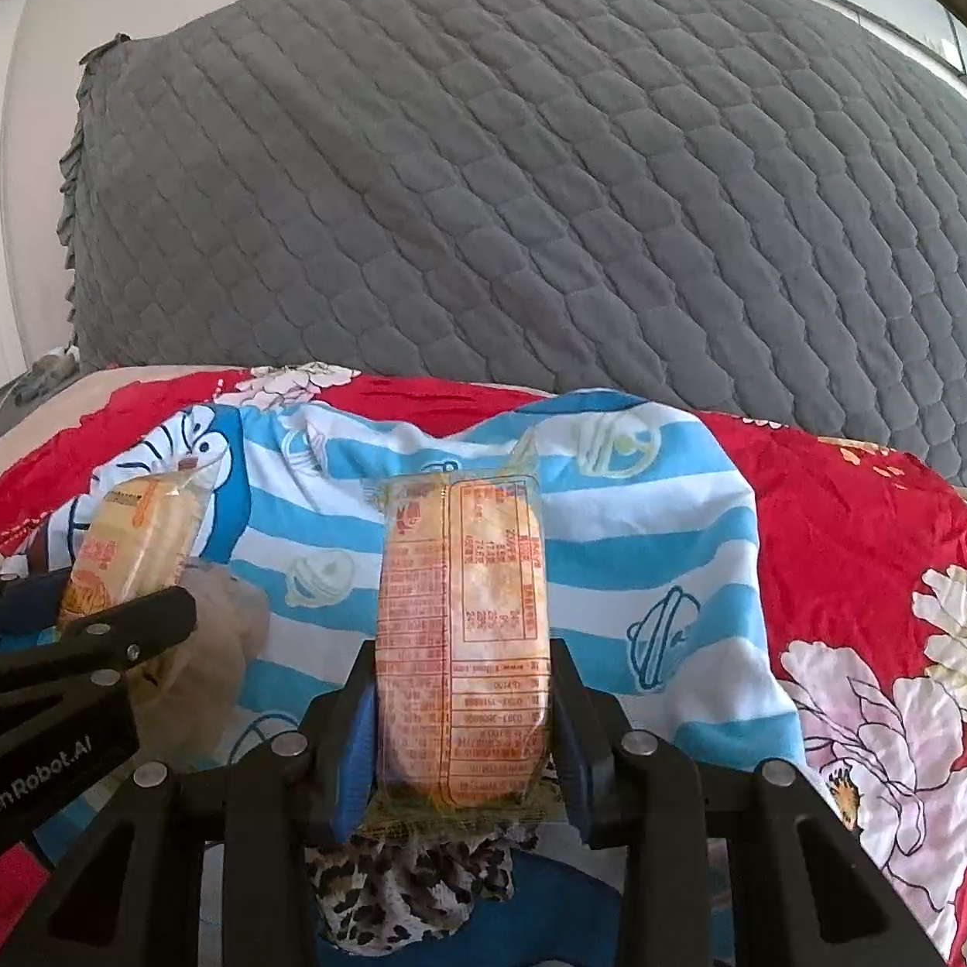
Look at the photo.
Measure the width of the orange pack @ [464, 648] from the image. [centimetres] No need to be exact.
3 centimetres
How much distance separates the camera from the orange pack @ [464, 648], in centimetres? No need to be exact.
9 centimetres
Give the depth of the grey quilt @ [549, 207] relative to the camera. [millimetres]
292 millimetres
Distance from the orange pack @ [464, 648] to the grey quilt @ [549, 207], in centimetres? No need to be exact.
34 centimetres
